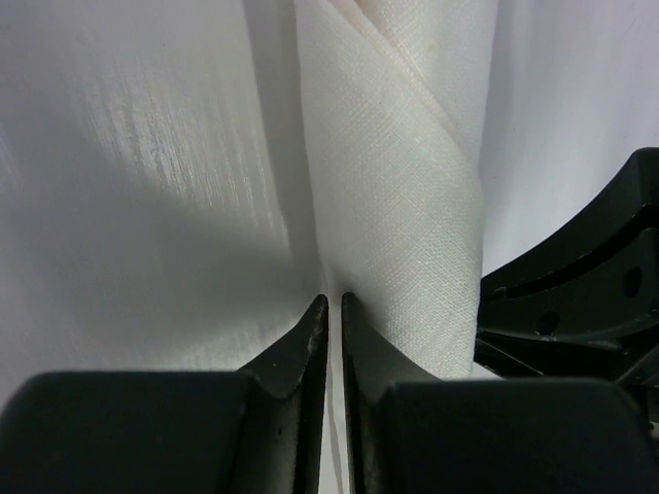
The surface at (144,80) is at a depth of 90 mm.
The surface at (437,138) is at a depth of 108 mm.
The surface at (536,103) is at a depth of 213 mm.
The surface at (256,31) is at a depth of 102 mm.
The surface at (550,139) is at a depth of 239 mm.
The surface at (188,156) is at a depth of 102 mm.
